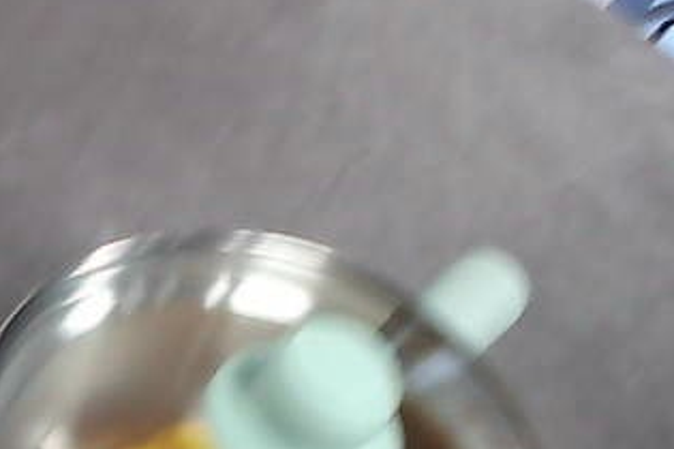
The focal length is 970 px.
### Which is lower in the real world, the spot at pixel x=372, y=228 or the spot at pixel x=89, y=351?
the spot at pixel x=372, y=228

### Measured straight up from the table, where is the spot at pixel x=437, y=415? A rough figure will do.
128 millimetres

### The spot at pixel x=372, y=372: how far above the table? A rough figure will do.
182 millimetres

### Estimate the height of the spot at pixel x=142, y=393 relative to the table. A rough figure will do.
112 millimetres

